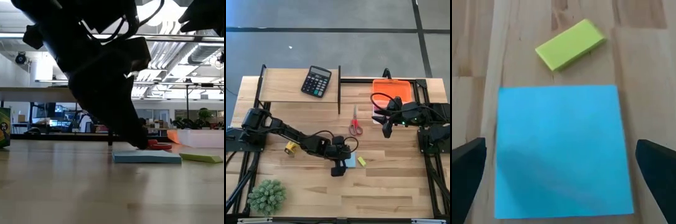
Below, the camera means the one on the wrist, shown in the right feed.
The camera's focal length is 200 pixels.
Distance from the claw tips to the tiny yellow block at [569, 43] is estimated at 75 mm.
